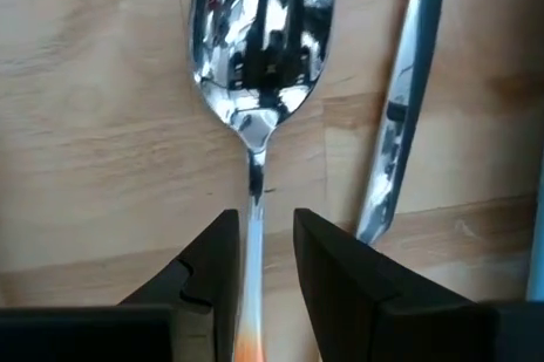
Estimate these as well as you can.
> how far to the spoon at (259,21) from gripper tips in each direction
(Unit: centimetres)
0.1 left, then 5.4 up, then 2.0 forward
